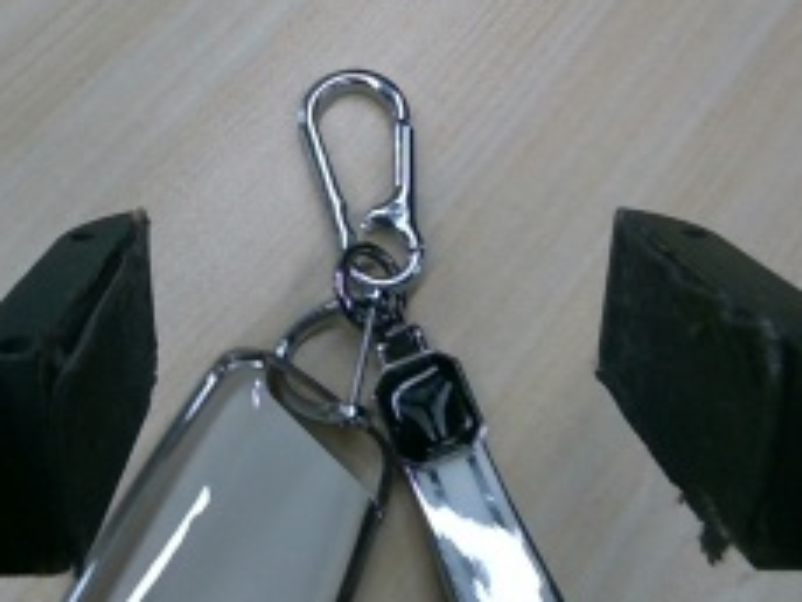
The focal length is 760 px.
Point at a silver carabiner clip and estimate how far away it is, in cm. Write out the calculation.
Pixel: (355, 82)
Edge pixels: (324, 188), (410, 173)
Apparent size = sqrt((410 - 324)**2 + (188 - 173)**2) = 87 px
True size ~ 1.7 cm
Distance = focal length * true size / apparent size = 760 * 1.7 / 87 = 14.9 cm
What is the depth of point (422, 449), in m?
0.125
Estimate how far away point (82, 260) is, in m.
0.083
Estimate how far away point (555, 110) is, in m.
0.154
